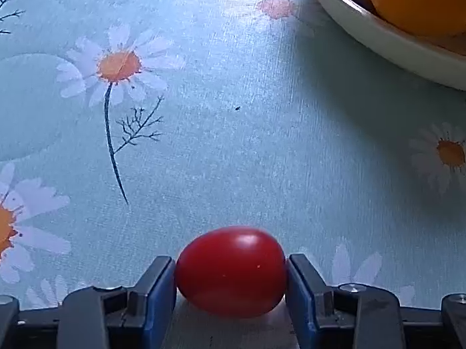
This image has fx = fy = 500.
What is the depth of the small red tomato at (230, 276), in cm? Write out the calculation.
True size ≈ 2.7 cm
Edges: (230, 227), (230, 317)
Apparent size = 317 - 227 = 90 px
Depth = focal length · true size / apparent size = 500 · 2.7 / 90 = 15.0 cm
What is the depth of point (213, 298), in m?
0.140
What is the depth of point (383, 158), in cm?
20.4
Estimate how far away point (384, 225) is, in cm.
18.3
